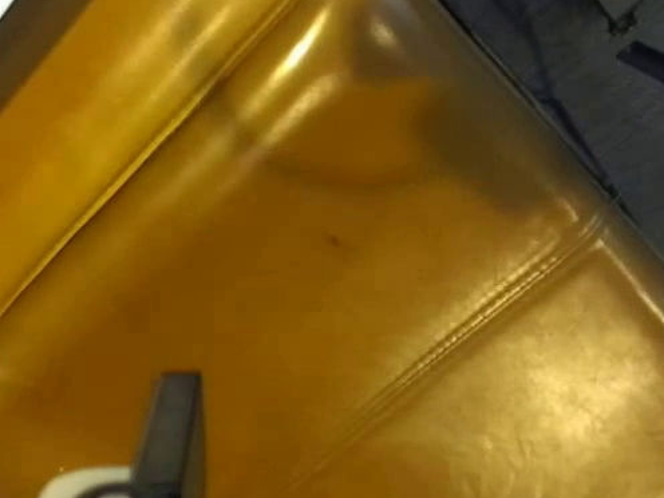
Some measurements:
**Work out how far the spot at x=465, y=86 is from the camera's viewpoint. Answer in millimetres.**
Roughly 526 mm

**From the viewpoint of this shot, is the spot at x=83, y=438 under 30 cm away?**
No

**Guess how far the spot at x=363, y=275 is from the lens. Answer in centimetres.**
Roughly 56.7 cm

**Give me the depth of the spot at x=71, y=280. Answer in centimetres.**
Roughly 55.2 cm

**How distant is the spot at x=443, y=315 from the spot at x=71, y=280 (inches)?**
Roughly 8.5 in

